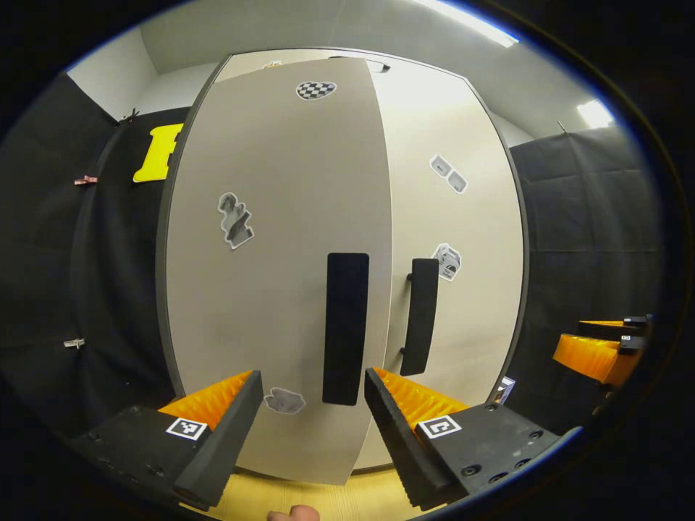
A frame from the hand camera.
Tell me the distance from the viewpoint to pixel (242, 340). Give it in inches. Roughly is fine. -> about 8 inches
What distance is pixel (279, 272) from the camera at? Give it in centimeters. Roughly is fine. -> about 19 centimeters
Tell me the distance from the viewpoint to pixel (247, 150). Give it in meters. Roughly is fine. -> about 0.20 meters
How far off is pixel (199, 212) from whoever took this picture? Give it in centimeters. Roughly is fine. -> about 21 centimeters
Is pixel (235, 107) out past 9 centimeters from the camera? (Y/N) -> Y
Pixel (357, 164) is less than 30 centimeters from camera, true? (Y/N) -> Y
